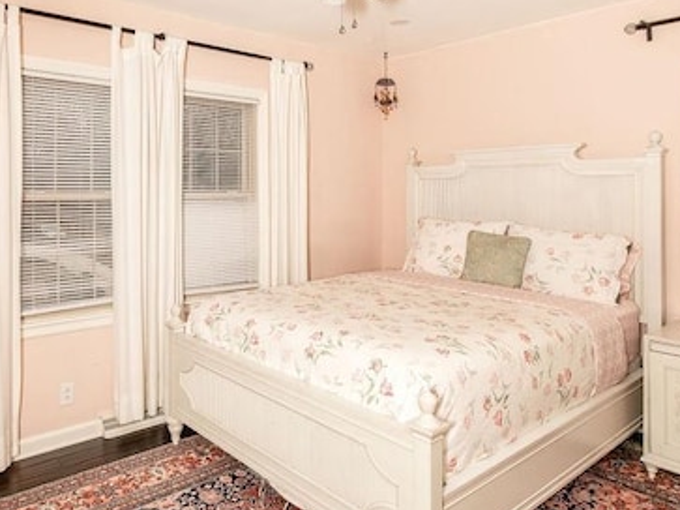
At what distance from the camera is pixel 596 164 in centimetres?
376

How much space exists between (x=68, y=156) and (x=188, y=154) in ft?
2.68

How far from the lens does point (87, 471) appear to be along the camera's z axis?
280 centimetres

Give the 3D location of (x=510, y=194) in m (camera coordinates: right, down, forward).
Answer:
(1.19, -0.45, 4.17)

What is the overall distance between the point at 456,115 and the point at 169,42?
91.4 inches

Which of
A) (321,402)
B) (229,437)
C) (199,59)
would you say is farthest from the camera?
(199,59)

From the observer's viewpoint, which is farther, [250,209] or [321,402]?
[250,209]

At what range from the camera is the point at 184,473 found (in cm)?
284

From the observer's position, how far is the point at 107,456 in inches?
117

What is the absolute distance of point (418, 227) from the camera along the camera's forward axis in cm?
441

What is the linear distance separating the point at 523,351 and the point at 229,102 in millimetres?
2511

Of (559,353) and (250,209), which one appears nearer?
(559,353)

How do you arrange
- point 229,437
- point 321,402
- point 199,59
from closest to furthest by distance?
point 321,402 < point 229,437 < point 199,59

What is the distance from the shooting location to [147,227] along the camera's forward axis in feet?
10.6

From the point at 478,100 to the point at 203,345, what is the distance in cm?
282

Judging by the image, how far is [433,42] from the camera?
436cm

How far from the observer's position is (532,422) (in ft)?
8.24

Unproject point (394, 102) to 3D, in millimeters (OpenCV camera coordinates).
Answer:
(438, -1316, 4737)

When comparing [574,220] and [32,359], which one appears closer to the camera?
[32,359]

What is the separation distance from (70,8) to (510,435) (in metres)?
3.09

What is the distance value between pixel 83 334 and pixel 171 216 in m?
0.88

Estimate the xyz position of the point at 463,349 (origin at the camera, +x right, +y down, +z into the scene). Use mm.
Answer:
(458, 358, 2265)

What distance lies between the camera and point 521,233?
3.81 m
